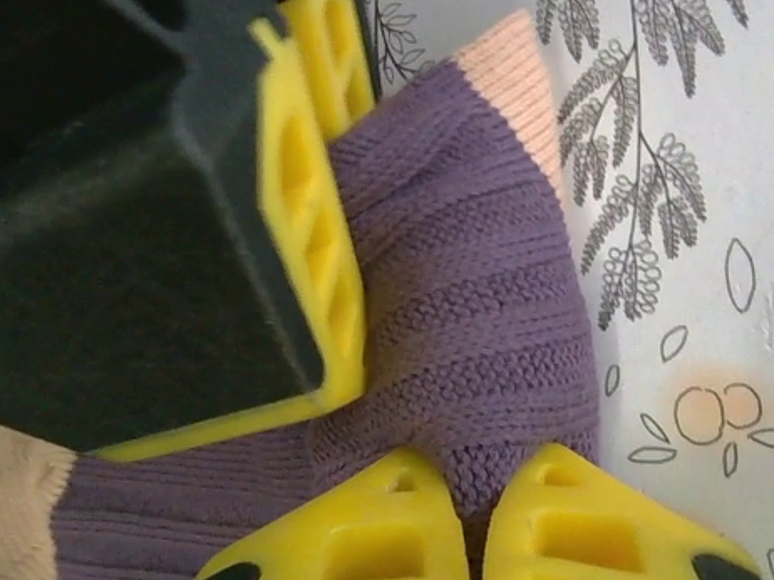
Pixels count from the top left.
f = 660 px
### Assuming x increases rightward, does the stripy cuff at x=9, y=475 have a smaller x-coordinate than the image's centre pixel?
yes

### In the camera image, with column numbers increasing rightward, does the stripy cuff have a smaller or larger column number than the gripper?
smaller

